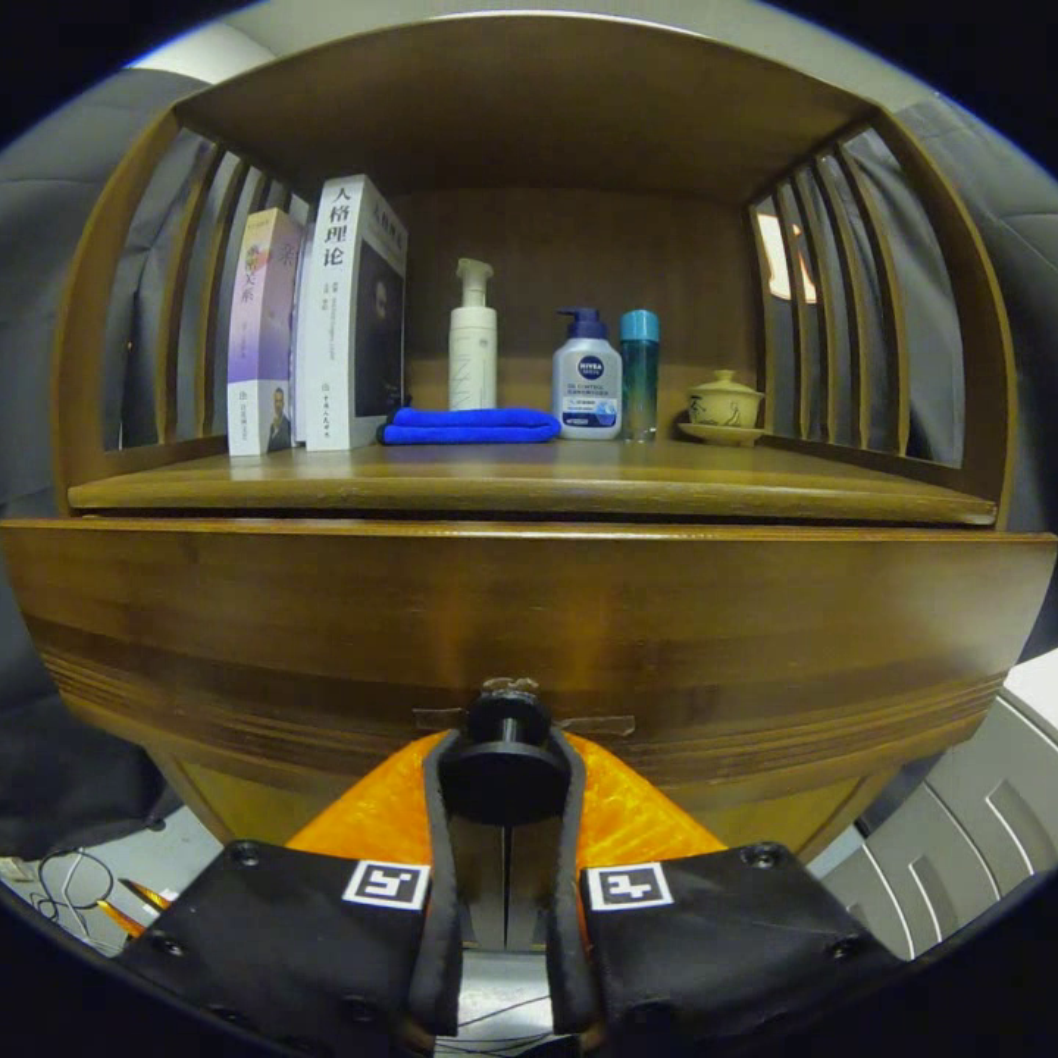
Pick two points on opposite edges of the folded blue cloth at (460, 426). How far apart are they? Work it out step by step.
True size ≈ 13.2 cm
Edge pixels: (384, 427), (560, 425)
Size in the image = √((560 - 384)² + (427 - 425)²) = 176 px
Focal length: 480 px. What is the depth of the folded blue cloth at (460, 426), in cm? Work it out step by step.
Depth = focal length × true size / size in the image = 480 × 13.2 / 176 = 36.0 cm
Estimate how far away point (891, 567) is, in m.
0.130
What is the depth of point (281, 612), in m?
0.145
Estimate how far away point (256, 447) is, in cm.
30.8
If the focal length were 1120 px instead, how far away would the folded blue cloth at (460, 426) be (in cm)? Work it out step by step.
Depth = focal length × true size / size in the image = 1120 × 13.2 / 176 = 84.0 cm
